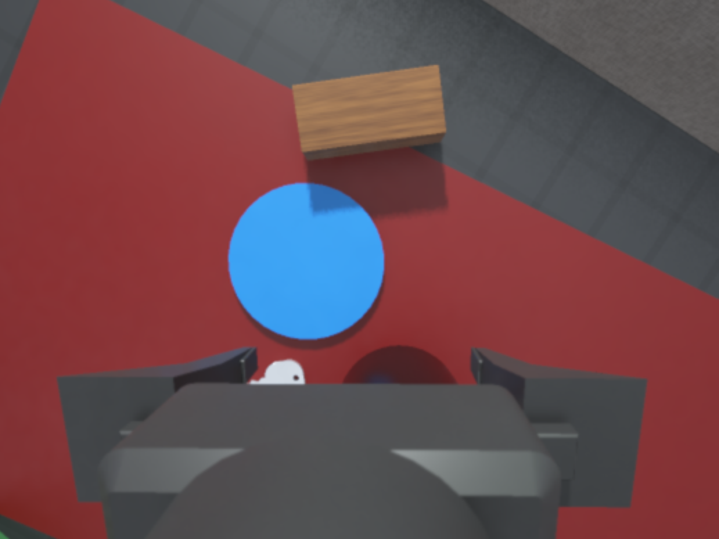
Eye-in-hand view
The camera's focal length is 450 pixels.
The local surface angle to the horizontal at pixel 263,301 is 0°.
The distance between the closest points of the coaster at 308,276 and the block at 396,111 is 0.014 meters.
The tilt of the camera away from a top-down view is 3°.
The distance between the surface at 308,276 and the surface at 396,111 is 0.105 meters.
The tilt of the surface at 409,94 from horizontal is 0°.
